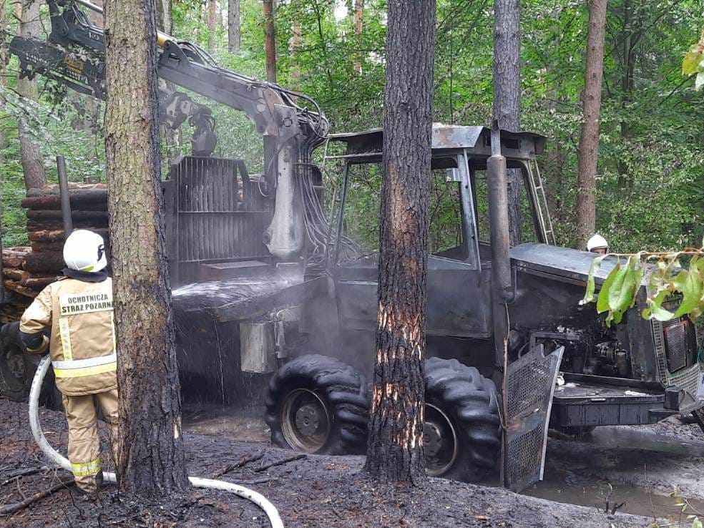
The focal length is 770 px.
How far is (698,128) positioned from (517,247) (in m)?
7.20

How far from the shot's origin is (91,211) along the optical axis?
940 cm

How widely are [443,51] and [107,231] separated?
6540mm

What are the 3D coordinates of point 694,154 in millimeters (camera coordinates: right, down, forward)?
(5003, -1596, 10926)

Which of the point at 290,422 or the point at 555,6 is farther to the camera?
the point at 555,6

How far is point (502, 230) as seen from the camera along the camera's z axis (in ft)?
19.0

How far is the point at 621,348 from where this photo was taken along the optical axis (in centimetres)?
608

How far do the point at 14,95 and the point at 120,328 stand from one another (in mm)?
5159

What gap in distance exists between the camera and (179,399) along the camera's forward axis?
464 centimetres

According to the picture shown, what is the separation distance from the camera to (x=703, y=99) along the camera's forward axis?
41.3ft

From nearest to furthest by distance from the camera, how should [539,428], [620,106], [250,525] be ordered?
1. [250,525]
2. [539,428]
3. [620,106]

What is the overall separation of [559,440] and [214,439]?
10.7 ft

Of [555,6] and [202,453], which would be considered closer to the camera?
[202,453]

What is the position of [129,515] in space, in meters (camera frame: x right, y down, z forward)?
(-1.23, 1.39, 4.38)

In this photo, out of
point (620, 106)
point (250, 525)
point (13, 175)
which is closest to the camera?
point (250, 525)

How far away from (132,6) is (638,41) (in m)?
11.1

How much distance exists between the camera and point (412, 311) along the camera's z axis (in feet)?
16.1

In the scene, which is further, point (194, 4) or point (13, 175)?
point (13, 175)

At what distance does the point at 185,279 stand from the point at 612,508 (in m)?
5.33

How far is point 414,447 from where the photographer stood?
4972mm

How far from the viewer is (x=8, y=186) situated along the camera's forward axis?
19.4 metres

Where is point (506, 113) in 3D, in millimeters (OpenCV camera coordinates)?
(2086, -2026, 10244)

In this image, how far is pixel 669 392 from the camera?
5667 mm
